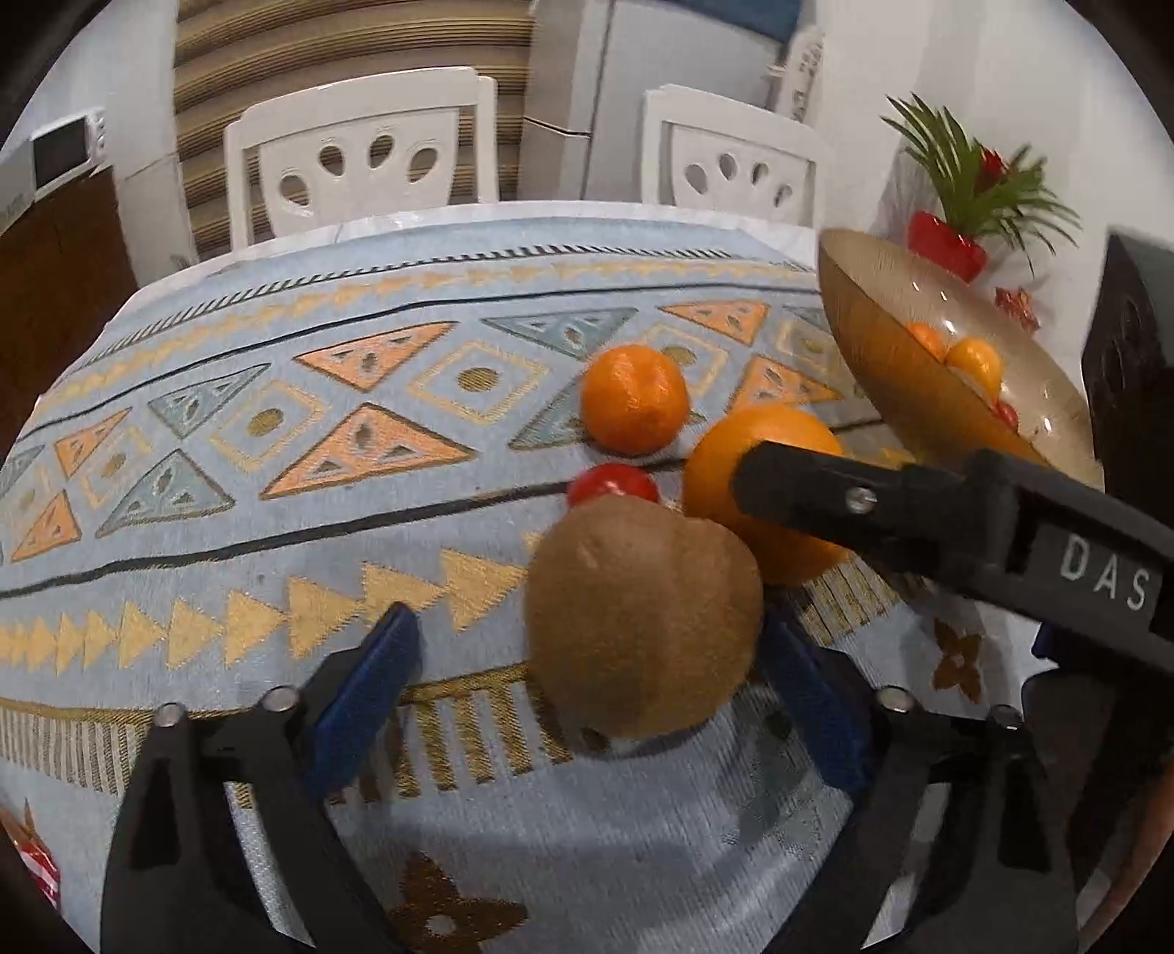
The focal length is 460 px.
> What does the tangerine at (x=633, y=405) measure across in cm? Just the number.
4.0
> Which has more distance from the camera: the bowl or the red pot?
red pot
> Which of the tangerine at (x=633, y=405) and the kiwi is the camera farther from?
tangerine
